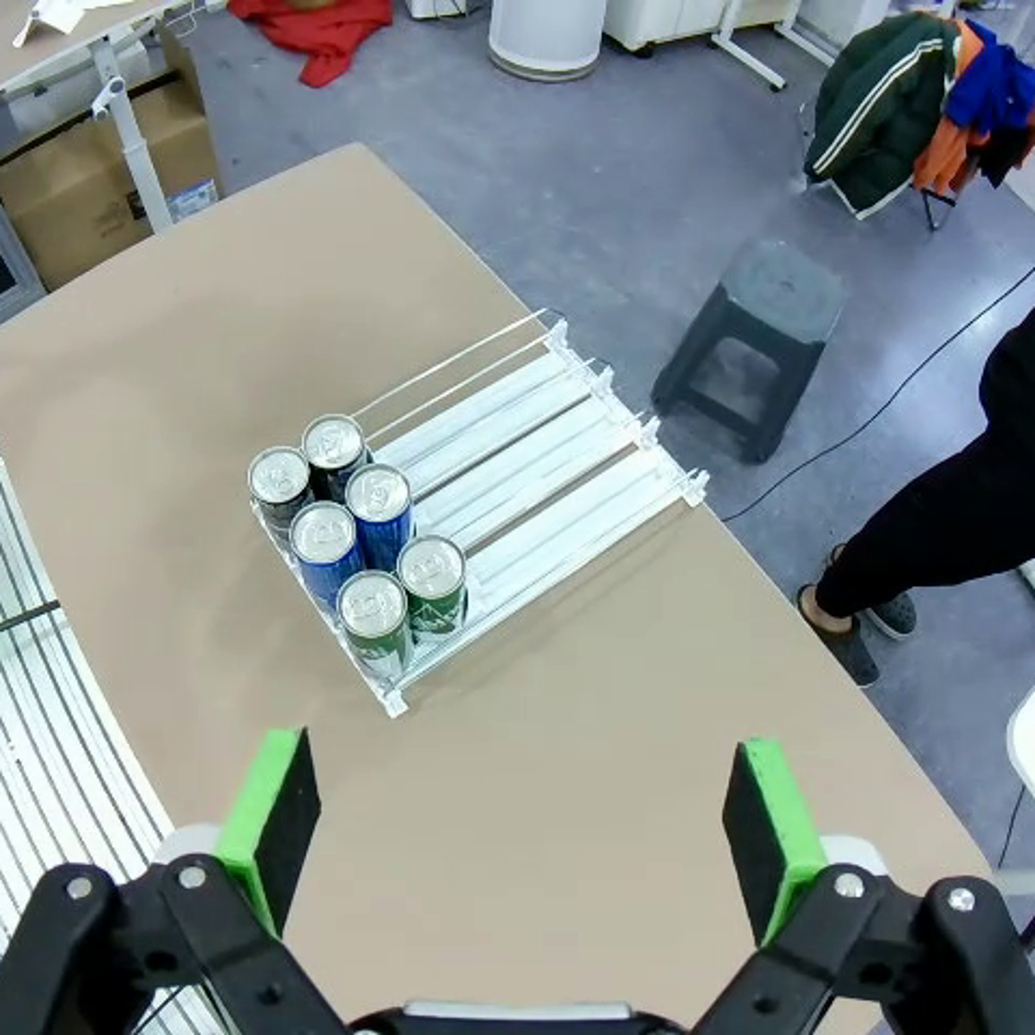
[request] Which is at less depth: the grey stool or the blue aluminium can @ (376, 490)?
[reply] the blue aluminium can
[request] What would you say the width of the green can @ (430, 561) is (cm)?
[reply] ~4.5 centimeters
